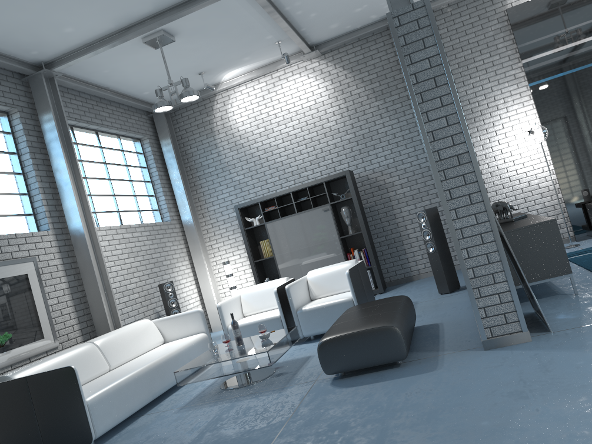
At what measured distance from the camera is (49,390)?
4.01m

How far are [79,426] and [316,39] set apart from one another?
6.26 m

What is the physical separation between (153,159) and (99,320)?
11.4 feet

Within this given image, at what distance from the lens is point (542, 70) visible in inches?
293

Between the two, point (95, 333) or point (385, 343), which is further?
point (95, 333)

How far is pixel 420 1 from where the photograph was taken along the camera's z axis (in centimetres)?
369

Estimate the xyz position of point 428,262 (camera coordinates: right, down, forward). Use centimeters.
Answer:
(206, 63, 813)

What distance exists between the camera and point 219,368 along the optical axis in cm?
474

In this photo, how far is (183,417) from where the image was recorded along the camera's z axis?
4.14 m

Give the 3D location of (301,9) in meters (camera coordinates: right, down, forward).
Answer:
(0.07, -2.78, 6.82)

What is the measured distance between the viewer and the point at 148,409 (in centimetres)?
472

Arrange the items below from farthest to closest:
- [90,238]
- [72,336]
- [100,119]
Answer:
1. [100,119]
2. [90,238]
3. [72,336]

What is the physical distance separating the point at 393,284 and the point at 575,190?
294 cm

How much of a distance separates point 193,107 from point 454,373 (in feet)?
23.1

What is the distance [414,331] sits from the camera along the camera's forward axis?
4.83 meters

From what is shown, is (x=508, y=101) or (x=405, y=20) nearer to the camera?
(x=405, y=20)

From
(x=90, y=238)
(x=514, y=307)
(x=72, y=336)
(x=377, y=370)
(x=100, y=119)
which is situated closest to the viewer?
(x=514, y=307)

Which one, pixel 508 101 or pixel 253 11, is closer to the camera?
pixel 253 11

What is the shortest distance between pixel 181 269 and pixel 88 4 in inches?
176

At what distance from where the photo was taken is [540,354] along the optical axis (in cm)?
327

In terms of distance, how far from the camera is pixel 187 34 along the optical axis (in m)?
6.63

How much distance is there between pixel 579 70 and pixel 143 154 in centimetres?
679

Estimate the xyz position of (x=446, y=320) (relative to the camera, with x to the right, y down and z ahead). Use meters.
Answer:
(1.41, 0.93, 4.88)
